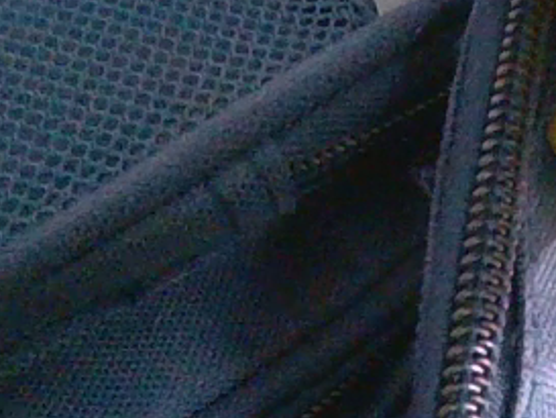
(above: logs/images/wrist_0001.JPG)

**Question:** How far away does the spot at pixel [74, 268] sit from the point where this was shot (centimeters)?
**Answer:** 8.6 cm

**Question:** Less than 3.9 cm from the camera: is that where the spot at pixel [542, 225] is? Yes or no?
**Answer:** no

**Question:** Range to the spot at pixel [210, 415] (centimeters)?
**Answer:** 9.0 cm

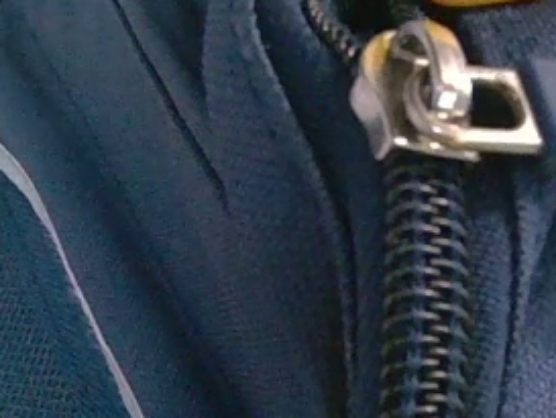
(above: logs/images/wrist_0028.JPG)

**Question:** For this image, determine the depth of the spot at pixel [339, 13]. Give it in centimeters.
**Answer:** 7.6 cm

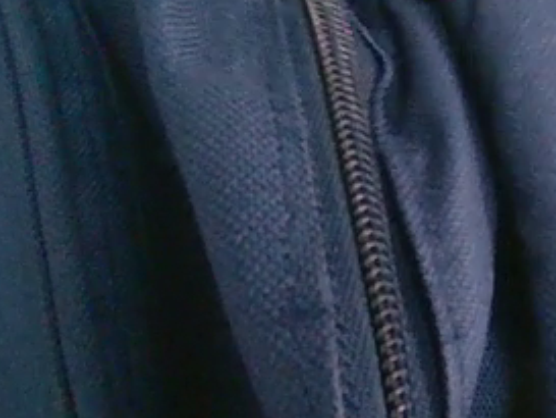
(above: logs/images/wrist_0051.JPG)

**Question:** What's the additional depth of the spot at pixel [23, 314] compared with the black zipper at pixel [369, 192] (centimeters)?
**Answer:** 3.0 cm

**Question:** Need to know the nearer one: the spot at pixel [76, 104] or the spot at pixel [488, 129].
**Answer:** the spot at pixel [488, 129]

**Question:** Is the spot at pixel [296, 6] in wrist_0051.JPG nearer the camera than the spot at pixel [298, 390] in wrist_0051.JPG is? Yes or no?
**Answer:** no

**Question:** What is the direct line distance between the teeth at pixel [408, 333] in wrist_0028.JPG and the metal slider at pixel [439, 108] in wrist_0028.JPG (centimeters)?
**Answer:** 1.7 cm

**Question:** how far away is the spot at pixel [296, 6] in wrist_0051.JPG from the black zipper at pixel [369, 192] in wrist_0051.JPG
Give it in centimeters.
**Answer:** 2.6 cm

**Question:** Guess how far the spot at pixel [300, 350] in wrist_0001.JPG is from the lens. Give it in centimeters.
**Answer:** 9.3 cm

